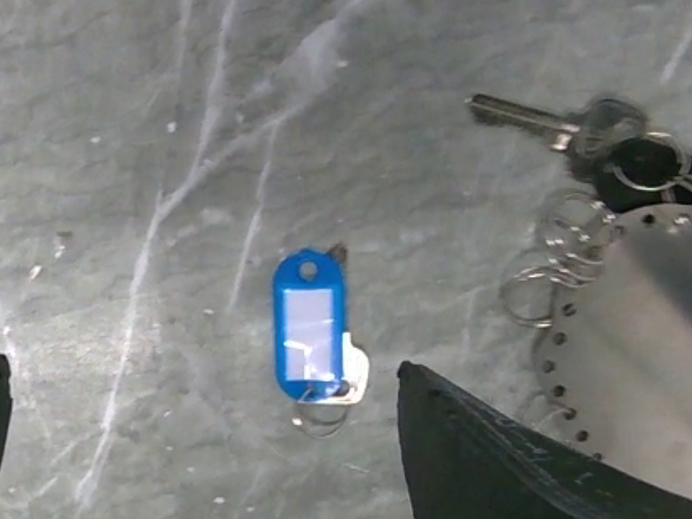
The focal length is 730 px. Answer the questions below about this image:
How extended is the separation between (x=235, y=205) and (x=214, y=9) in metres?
0.056

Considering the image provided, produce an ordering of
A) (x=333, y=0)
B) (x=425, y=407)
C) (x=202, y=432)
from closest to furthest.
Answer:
(x=425, y=407)
(x=333, y=0)
(x=202, y=432)

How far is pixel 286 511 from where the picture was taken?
24.7cm

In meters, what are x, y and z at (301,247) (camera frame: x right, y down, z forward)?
(-0.014, -0.004, 0.224)

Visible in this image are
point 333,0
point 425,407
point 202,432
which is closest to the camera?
point 425,407

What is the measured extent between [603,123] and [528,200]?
3.0cm

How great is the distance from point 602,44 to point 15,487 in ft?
0.757

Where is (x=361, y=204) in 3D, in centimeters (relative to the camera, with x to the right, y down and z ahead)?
(0.4, -1.7, 22.3)

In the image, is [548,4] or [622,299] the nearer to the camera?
[548,4]

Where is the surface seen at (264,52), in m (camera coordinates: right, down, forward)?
(-0.024, -0.059, 0.208)

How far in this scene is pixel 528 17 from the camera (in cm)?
21.6

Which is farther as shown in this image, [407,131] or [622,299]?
[622,299]

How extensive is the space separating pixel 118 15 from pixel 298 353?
113 mm

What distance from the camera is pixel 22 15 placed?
0.196 meters

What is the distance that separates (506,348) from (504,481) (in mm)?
150

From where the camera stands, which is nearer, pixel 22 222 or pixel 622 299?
pixel 22 222

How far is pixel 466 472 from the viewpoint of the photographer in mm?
109

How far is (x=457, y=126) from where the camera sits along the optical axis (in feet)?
0.726

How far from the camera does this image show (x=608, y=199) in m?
0.232

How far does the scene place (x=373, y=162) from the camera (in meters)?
0.220

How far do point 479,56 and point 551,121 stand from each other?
0.095 feet

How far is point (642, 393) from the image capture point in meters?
0.251

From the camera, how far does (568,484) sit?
0.089m
